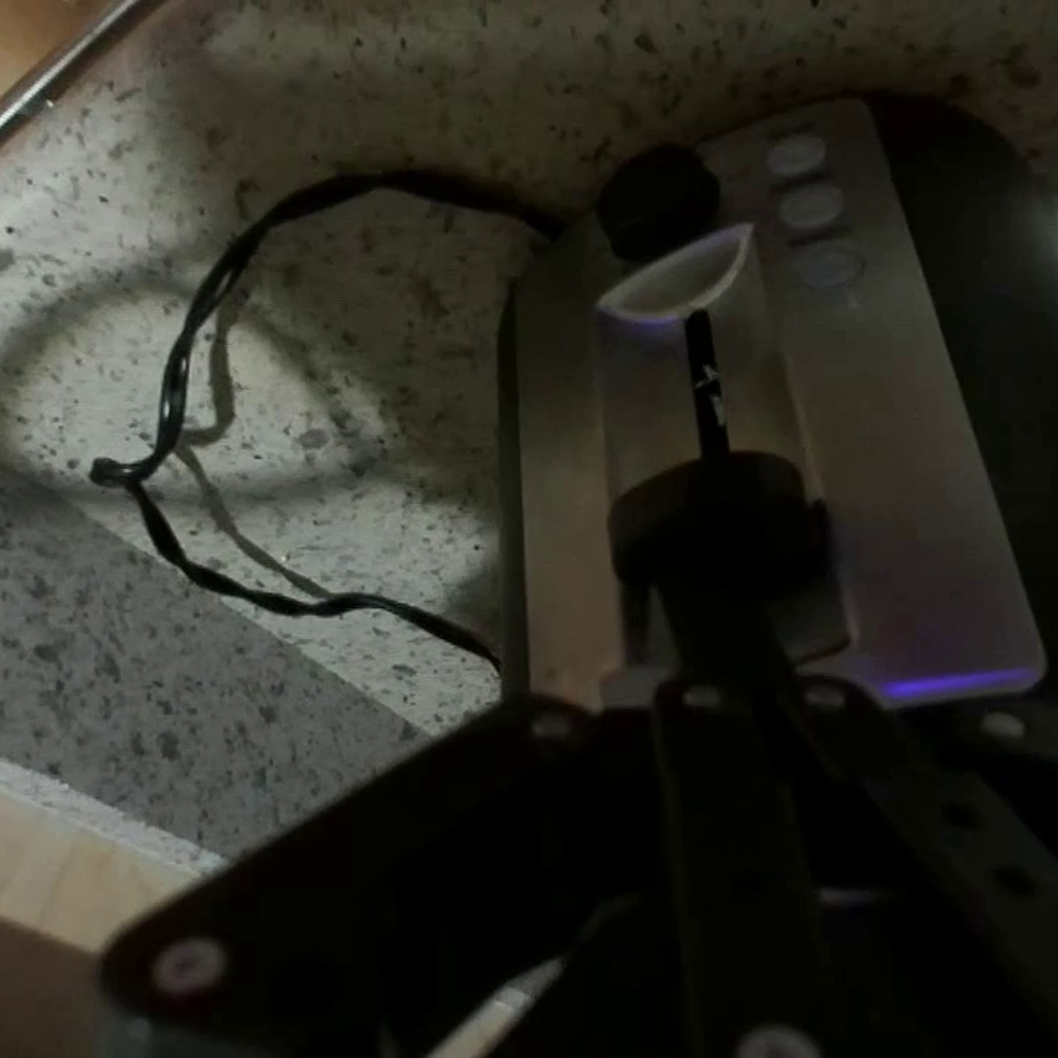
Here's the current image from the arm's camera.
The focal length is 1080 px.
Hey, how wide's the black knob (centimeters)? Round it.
3 centimeters
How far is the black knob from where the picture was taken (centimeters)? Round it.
25 centimeters
